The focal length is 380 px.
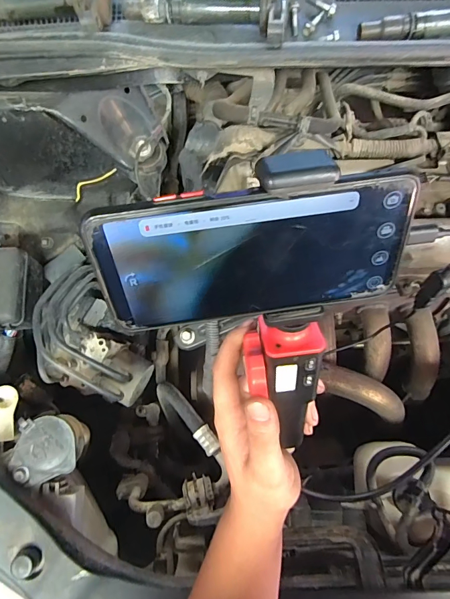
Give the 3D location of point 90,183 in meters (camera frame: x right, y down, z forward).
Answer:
(-0.214, -0.185, 0.599)

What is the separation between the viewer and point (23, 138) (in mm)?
510

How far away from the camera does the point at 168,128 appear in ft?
2.309

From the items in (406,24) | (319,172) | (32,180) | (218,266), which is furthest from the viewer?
(32,180)

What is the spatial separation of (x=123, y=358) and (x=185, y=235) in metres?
0.452

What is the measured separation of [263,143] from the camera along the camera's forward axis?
57.1cm

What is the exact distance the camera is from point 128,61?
383mm

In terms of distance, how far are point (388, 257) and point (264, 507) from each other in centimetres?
19.4

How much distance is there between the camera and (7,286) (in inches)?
18.26

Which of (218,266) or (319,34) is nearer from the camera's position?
(218,266)

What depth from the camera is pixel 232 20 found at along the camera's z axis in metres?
0.367

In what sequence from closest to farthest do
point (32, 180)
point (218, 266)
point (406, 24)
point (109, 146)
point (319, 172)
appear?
point (319, 172), point (218, 266), point (406, 24), point (109, 146), point (32, 180)

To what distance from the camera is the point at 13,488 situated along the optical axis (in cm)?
39.6

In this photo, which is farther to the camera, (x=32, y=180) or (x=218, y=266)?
(x=32, y=180)

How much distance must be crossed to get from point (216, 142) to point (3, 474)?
19.47 inches

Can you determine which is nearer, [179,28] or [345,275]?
[345,275]

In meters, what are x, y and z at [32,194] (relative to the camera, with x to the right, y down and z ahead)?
(-0.302, -0.165, 0.588)

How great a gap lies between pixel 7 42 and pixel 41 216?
0.265 metres

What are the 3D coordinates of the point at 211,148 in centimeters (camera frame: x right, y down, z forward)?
(-1.9, -21.9, 54.1)

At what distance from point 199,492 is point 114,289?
0.353m

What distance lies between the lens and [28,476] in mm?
401

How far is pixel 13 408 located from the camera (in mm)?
450

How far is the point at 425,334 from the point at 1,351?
0.679 metres
